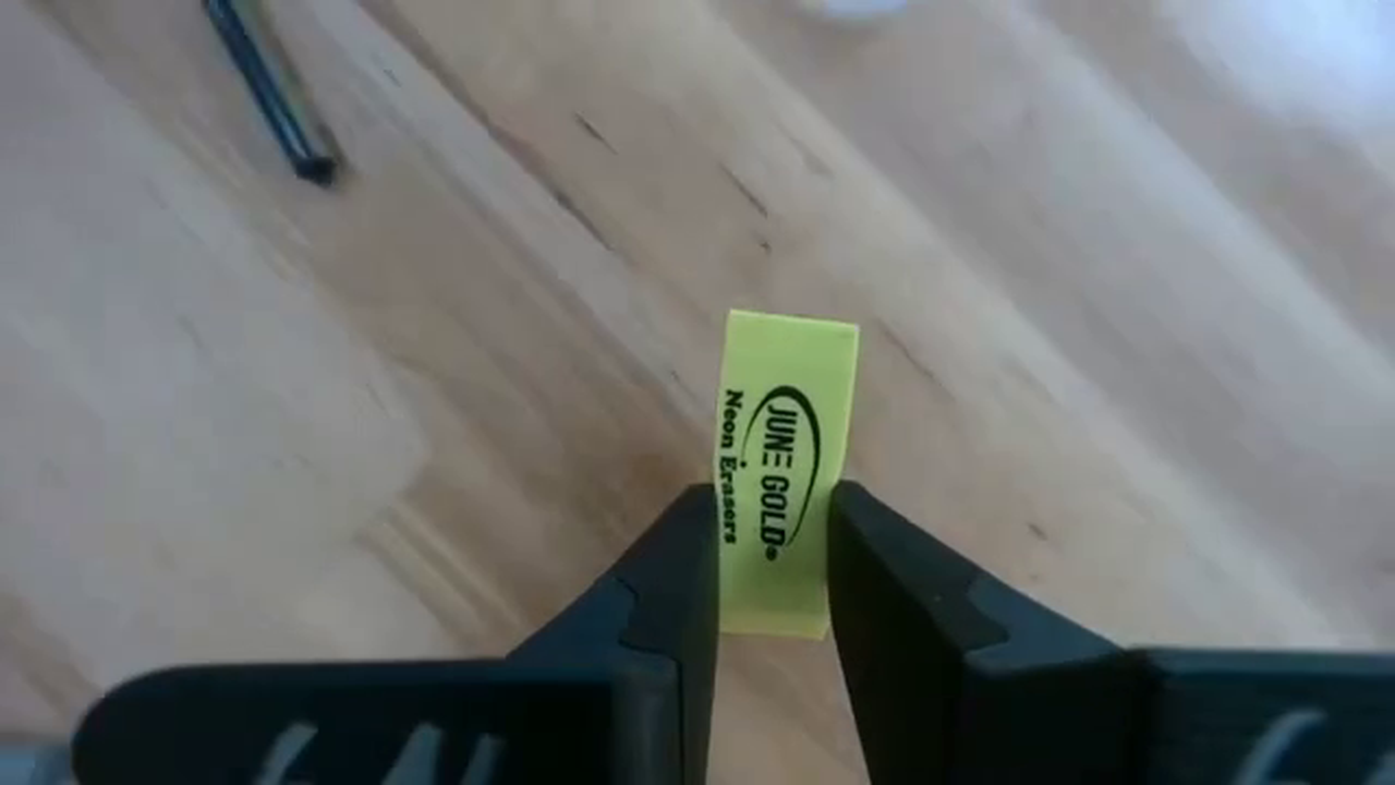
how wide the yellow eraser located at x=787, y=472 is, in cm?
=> about 1.8 cm
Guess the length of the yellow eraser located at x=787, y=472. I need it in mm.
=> about 47 mm
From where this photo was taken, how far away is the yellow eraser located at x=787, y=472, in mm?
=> about 103 mm
